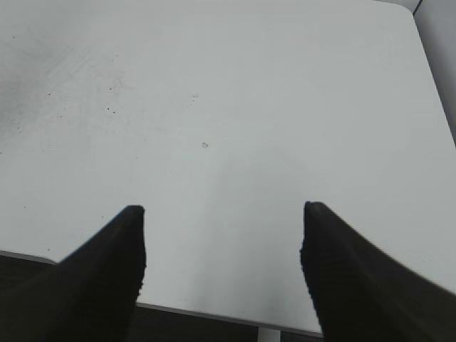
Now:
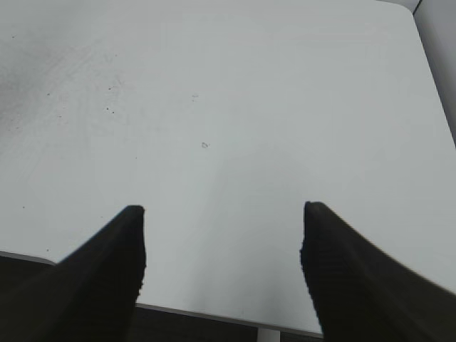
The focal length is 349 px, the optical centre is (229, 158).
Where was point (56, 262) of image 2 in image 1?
[57, 262]
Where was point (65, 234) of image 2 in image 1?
[66, 234]
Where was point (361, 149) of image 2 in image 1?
[361, 149]
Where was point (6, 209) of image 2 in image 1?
[7, 209]
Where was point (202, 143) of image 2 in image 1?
[203, 143]
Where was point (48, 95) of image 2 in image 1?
[49, 95]
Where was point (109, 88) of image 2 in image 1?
[109, 88]
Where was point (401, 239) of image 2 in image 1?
[401, 239]
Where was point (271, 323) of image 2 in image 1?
[271, 323]
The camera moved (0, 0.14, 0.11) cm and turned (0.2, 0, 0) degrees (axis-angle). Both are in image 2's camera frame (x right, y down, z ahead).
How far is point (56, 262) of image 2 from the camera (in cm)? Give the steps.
Match in image 1: (57, 262)
Lens distortion: small
Corrected for the turn = (57, 262) rotated by (-0.2, 0, 0) degrees = (57, 263)
Disparity in x = 57 − 56 = 1 px, too small to triangulate
Depth by eye ≈ 32.1 cm
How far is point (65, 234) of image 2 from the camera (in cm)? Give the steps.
Match in image 1: (66, 234)
Lens distortion: small
Corrected for the turn = (66, 234) rotated by (-0.2, 0, 0) degrees = (66, 235)
Disparity in x = 66 − 65 = 1 px, too small to triangulate
Depth by eye ≈ 33.6 cm
